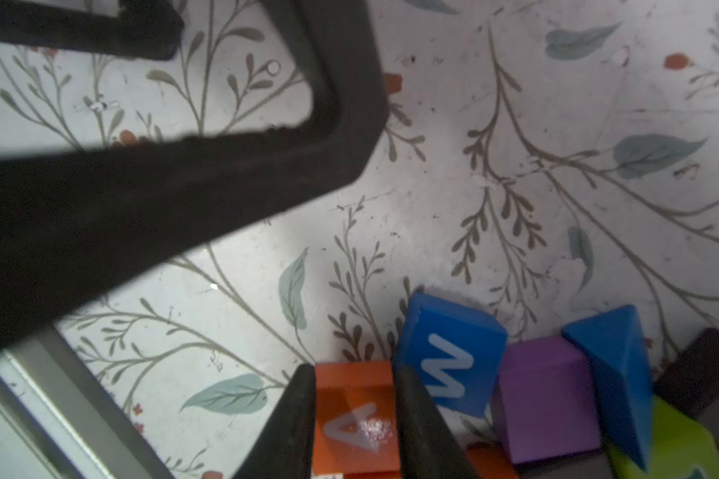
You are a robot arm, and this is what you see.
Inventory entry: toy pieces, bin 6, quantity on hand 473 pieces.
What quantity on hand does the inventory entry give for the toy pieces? 473 pieces
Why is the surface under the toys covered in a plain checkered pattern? It isn't checkered; the surface is pale with a pattern of leaves and branches.
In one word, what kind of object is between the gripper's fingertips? Block
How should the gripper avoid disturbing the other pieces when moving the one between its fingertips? Keep a light, steady grip and lift it straight up before moving sideways, since other blocks sit close by.
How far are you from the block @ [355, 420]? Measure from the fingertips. around 0.014 meters
